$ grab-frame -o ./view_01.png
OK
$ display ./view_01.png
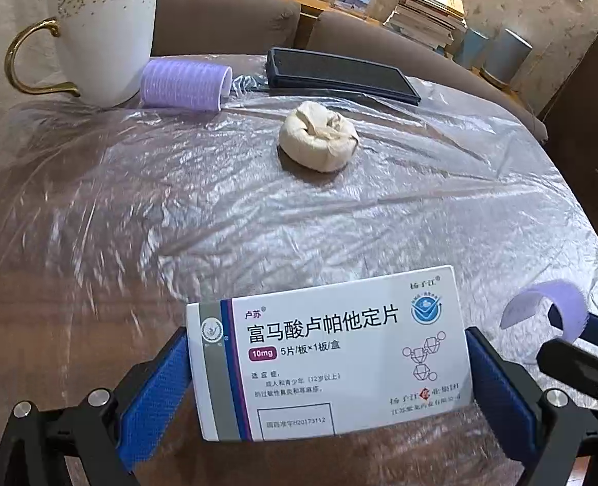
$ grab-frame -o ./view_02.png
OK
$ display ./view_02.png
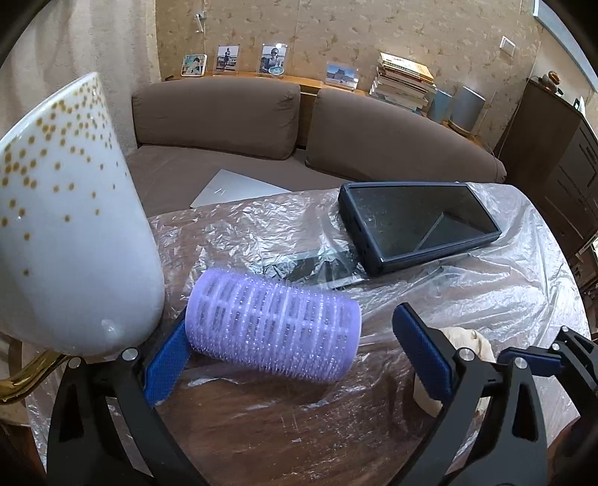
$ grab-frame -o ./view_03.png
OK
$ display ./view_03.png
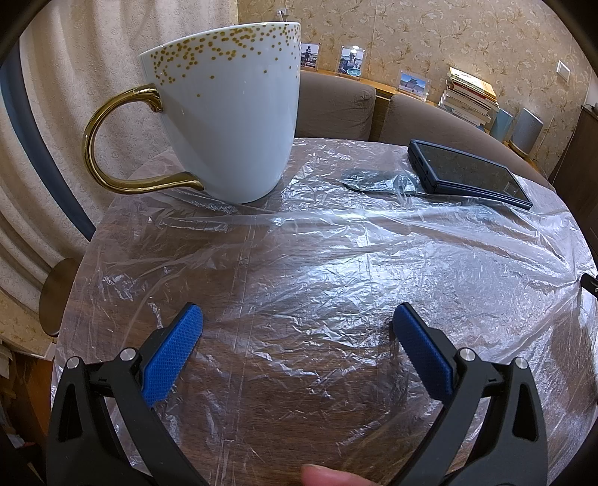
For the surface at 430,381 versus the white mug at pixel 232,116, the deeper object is the white mug at pixel 232,116.
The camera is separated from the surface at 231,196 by fifteen centimetres.
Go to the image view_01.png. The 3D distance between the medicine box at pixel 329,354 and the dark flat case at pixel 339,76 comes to twenty-seven centimetres.
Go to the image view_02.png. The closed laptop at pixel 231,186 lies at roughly eighty-six centimetres from the camera.
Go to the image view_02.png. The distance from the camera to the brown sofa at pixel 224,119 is eighty-six centimetres.
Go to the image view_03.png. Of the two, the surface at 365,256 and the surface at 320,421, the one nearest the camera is the surface at 320,421.
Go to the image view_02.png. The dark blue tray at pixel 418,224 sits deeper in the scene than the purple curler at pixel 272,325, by six centimetres.
